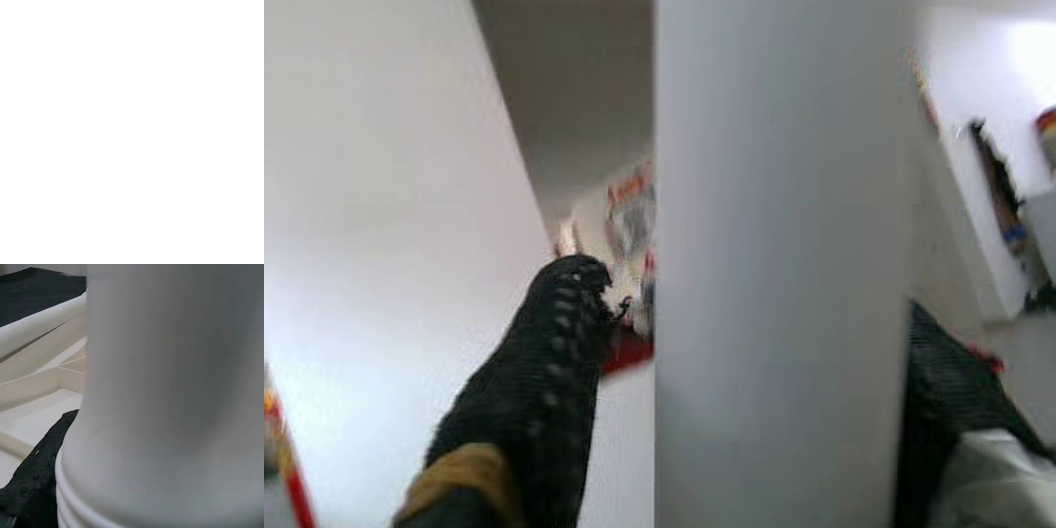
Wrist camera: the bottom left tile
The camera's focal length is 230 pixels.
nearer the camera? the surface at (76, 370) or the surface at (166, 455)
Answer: The surface at (166, 455)
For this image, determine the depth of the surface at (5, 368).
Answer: 27.0 cm
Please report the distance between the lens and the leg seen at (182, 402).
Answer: 5.7 cm
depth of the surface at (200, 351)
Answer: 5.2 cm
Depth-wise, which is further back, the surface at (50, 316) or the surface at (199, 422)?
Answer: The surface at (50, 316)
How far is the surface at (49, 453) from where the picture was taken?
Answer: 7.1 cm
